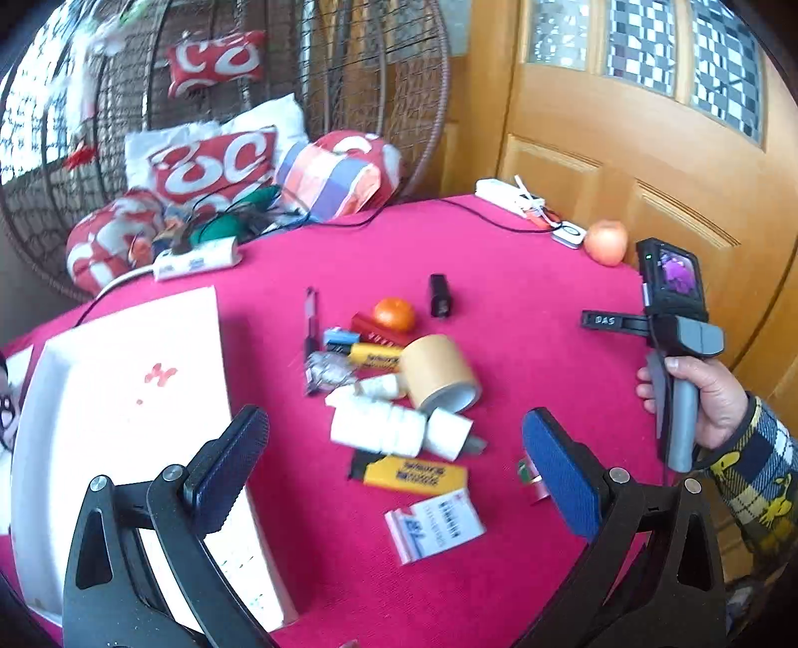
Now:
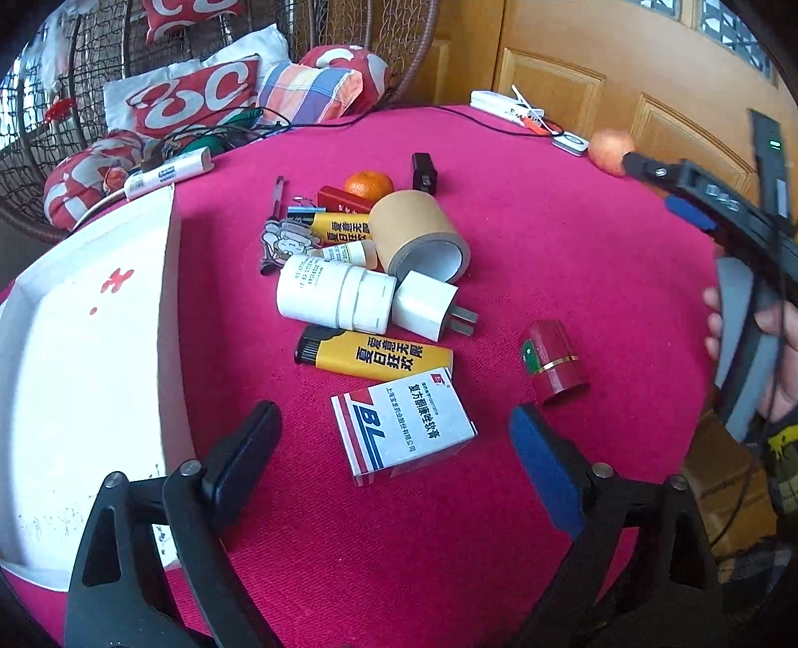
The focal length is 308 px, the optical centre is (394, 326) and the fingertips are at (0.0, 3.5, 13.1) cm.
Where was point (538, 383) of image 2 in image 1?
[529, 491]
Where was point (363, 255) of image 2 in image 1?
[396, 390]
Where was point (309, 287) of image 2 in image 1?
[359, 425]
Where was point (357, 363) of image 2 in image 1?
[397, 481]
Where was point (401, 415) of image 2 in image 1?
[434, 523]
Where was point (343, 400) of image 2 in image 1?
[394, 515]
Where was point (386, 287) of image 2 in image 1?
[419, 426]
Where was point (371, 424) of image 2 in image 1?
[414, 531]
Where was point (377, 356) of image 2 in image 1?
[411, 476]
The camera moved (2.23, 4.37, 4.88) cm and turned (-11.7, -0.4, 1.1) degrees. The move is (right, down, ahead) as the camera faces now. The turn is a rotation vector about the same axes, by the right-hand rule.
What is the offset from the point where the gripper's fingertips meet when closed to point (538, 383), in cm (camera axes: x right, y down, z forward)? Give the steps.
Match in image 1: (529, 491)
Lens distortion: too large to triangulate
Estimated depth ≈ 14.2 cm
Right of the camera ≈ 7.3 cm
Down from the camera ≈ 2.9 cm
Offset = (right, down, depth) − fingertips = (7.3, 2.9, 14.2) − (0.0, 3.5, 13.1) = (7.3, -0.6, 1.1) cm
Is that point where the fingertips would close? no
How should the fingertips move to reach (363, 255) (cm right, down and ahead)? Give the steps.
Match in image 1: (396, 390)
Lens distortion: small
With the camera's turn undone = (396, 390) rotated by (11.7, 0.4, -1.1) degrees = (399, 326)
Shift in y = 326 − 255 = 71 px
Pixels from centre = 326 − 326 = 0 px
Depth = (focal length × move down − pixels from centre × move ahead) / shift = (308 × 4.37 − 0 × 4.88) / 71 = (1345.96 − 0) / 71 = 1345.96 / 71 = 19.0 cm
Right of the camera = (x − centre x) × depth / focal length = (363 − 394) × 19.0 / 308 = -1.9 cm
Down from the camera = (y − centre y) × depth / focal length = (255 − 326) × 19.0 / 308 = -4.4 cm
Offset = (right, down, depth) − fingertips = (-1.9, -4.4, 19.0) − (0.0, 3.5, 13.1) = (-1.9, -7.9, 5.9) cm
Is that point where the fingertips would close? no
